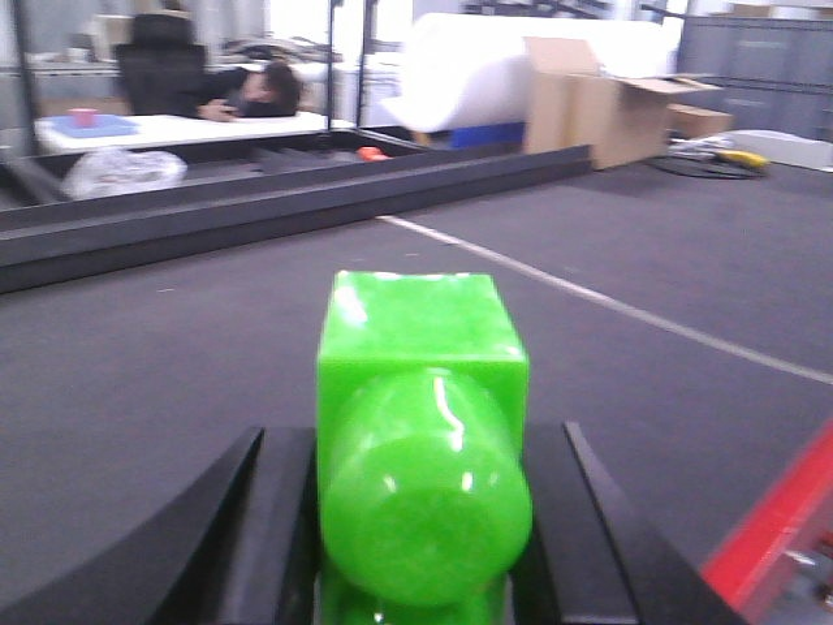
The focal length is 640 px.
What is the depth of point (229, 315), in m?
0.831
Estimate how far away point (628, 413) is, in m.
0.676
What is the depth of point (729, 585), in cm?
46.6
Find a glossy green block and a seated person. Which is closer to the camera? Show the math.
Glossy green block: at (423, 392), depth ≈ 9.5 cm
Seated person: at (267, 90), depth ≈ 262.7 cm
Compare the depths: 9.5 < 262.7
Answer: glossy green block
